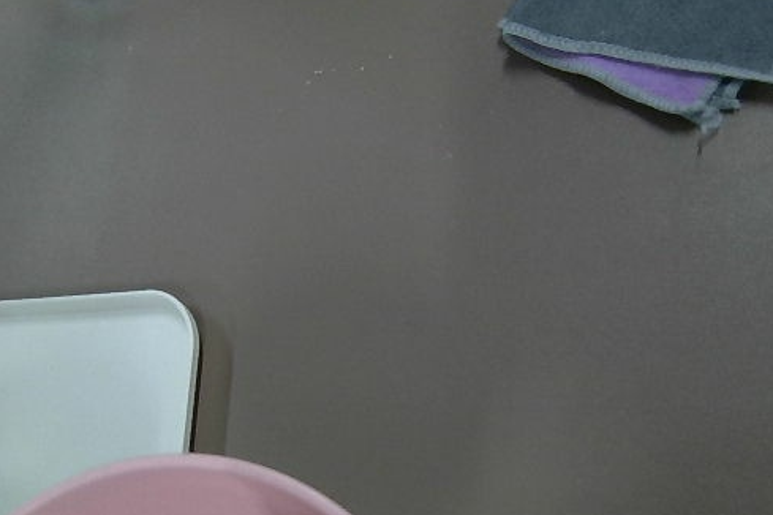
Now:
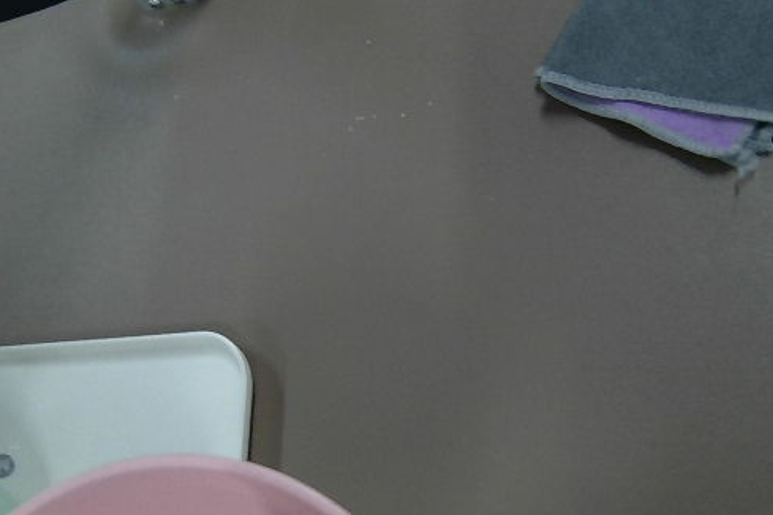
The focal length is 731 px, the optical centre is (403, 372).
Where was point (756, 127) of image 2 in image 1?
[721, 82]
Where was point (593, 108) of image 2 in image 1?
[556, 62]
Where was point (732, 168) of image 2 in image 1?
[695, 125]
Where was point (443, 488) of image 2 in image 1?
[392, 454]
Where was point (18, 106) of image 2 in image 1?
out of view
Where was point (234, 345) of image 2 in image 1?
[183, 305]
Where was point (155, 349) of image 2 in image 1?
[101, 309]
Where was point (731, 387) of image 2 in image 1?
[687, 351]
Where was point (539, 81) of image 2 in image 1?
[502, 33]
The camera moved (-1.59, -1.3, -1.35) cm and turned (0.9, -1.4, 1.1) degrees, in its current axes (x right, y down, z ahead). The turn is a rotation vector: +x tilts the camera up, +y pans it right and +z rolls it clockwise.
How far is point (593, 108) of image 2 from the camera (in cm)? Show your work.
Match in image 1: (556, 62)
Lens distortion: small
Without the rotation = (556, 62) rotated by (-0.9, 1.4, -1.1) degrees = (568, 71)
Disparity in y = 71 - 108 = -37 px
Pixels from centre = 71 - 372 = -301 px
Depth = (focal length * move down - pixels from centre * move ahead) / disparity = (731 * (-1.3) - (-301) * (-1.35)) / (-37) = (-950.3 - 406.35) / (-37) = -1356.65 / (-37) = 36.7 cm
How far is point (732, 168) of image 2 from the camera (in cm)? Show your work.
Match in image 1: (695, 125)
Lens distortion: small
Without the rotation = (695, 125) rotated by (-0.9, 1.4, -1.1) degrees = (710, 130)
Disparity in y = 130 - 168 = -38 px
Pixels from centre = 130 - 372 = -242 px
Depth = (focal length * move down - pixels from centre * move ahead) / disparity = (731 * (-1.3) - (-242) * (-1.35)) / (-38) = (-950.3 - 326.7) / (-38) = -1277 / (-38) = 33.6 cm
